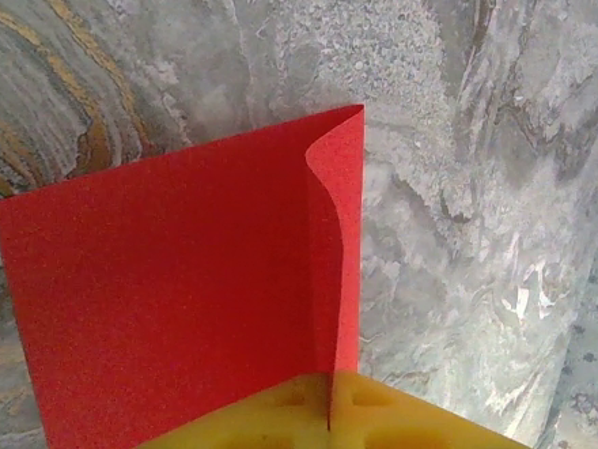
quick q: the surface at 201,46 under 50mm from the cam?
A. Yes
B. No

B.

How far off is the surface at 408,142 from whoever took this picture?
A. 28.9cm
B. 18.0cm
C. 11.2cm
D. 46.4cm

B.

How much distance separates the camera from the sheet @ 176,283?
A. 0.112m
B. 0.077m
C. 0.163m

A.

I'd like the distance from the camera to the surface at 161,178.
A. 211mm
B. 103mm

B.

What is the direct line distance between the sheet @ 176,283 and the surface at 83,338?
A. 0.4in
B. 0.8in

B.

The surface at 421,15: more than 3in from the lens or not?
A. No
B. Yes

B.

